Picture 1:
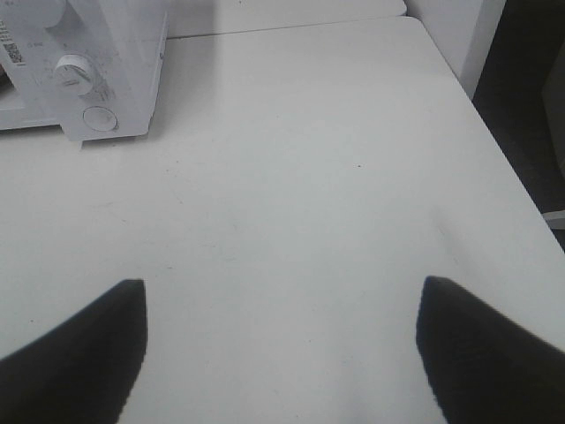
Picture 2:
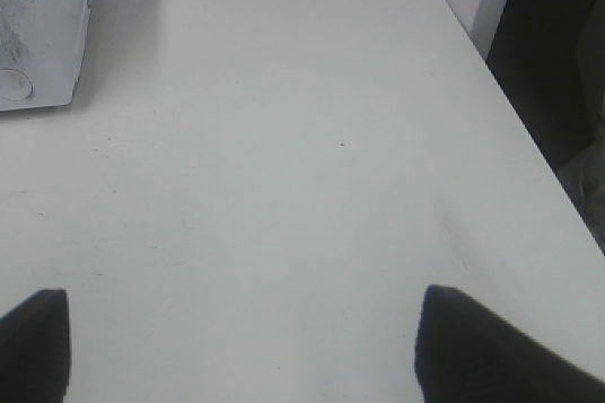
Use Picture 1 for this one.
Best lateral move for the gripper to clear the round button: right.
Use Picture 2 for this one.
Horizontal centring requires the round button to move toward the right.
